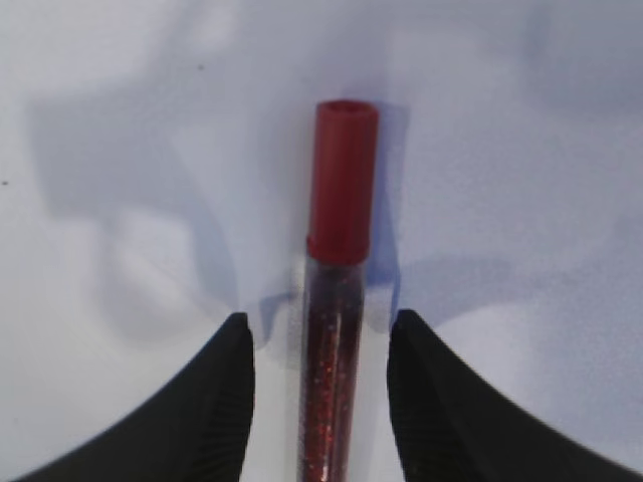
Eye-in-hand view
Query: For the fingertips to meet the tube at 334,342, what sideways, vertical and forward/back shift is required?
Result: right: 3 mm; down: 1 mm; back: 6 mm
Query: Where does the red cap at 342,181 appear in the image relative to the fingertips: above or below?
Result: above
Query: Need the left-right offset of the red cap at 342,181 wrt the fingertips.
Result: right: 5 mm
